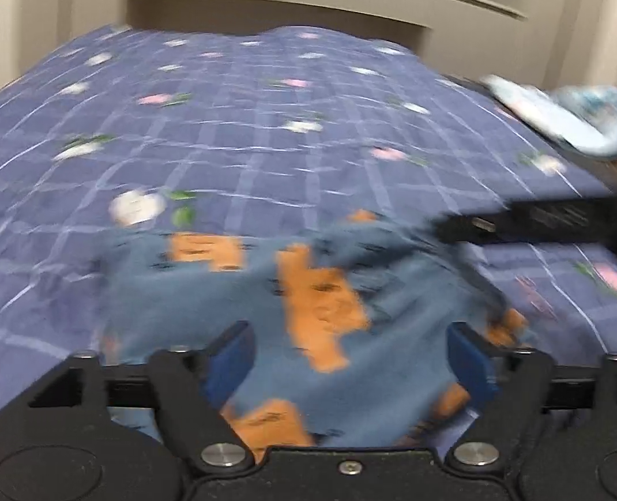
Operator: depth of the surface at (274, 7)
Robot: About 172.0 cm
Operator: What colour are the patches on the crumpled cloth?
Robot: Orange
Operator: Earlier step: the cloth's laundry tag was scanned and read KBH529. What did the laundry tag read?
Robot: KBH529
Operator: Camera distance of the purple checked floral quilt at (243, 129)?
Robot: About 54.0 cm
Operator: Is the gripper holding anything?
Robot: No, its jaws are open and do not appear to be holding anything.
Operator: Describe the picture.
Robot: A black gripper with blue pads is open over a blue and orange cloth lying on a purple-blue checked floral bedspread.
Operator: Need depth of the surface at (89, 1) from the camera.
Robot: About 147.7 cm
